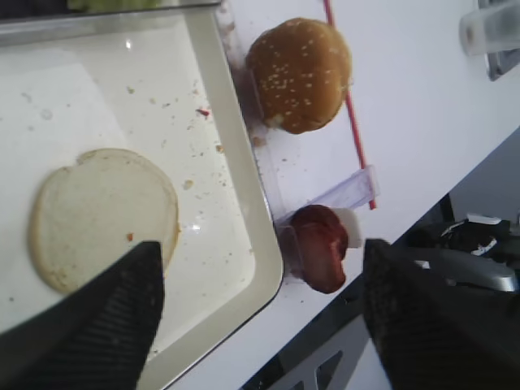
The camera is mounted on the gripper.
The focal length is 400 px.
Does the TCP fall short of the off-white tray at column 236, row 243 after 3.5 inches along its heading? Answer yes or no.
yes
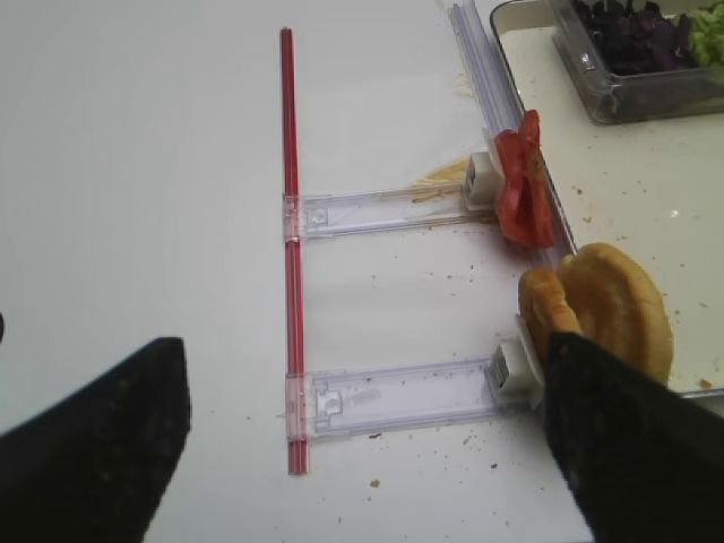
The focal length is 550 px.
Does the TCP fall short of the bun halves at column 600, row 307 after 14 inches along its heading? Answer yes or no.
no
